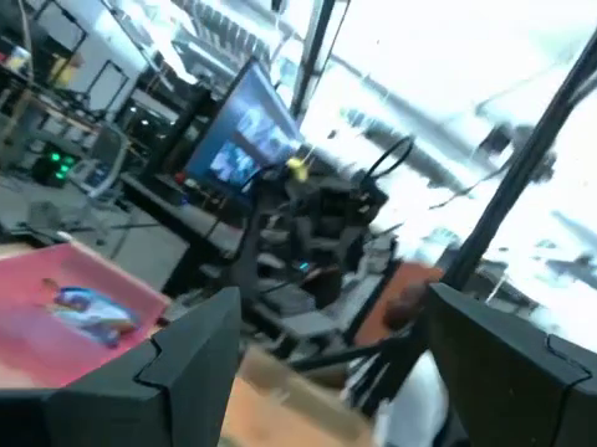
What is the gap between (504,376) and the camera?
0.235 feet

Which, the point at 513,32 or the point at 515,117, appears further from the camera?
the point at 515,117

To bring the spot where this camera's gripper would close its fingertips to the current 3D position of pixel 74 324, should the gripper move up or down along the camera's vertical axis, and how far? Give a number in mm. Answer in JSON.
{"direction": "down", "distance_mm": 110}

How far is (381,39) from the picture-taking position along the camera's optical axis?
3913 millimetres

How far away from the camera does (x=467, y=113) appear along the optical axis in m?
4.090

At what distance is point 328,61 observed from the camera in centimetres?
455.1

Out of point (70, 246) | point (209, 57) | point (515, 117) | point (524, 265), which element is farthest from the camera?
point (209, 57)

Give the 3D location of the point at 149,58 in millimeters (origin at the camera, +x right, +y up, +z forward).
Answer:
(-1774, 1962, 4763)

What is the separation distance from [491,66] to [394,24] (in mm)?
937

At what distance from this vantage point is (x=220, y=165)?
54.47 inches

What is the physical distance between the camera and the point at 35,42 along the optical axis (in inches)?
159.57

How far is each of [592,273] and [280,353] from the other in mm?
4497

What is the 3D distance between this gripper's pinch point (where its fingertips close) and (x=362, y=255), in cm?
41.5

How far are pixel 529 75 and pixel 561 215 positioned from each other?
1776 millimetres

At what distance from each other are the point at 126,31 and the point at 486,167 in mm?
4349

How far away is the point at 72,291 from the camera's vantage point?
57.7 cm

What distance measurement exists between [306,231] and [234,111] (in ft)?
2.887

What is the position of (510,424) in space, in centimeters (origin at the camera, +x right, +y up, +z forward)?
(3.7, -3.5, 7.0)

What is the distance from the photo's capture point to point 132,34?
4.691m

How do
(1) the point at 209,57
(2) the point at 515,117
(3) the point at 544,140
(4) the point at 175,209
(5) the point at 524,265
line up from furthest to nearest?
(1) the point at 209,57, (5) the point at 524,265, (2) the point at 515,117, (4) the point at 175,209, (3) the point at 544,140

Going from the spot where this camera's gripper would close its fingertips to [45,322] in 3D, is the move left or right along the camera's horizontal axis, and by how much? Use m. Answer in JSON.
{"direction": "left", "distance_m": 0.271}

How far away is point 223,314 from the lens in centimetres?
8.7

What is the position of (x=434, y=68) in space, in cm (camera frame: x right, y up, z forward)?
(130.0, 148.1, 386.8)

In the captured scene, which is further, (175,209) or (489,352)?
(175,209)

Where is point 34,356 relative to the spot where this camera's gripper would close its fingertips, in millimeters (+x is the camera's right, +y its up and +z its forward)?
(-285, -120, 302)

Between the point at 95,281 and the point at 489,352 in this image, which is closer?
the point at 489,352

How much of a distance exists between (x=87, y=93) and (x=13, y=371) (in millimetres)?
4889
